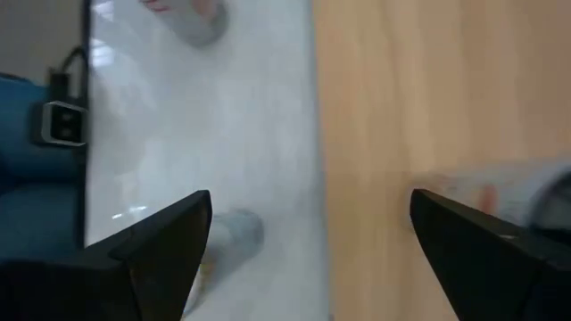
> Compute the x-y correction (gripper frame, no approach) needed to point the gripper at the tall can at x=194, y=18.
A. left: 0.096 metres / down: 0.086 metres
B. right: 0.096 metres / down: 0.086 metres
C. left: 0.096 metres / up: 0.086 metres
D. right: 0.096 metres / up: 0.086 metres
C
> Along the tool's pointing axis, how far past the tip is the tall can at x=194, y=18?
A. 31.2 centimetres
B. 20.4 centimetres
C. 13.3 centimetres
B
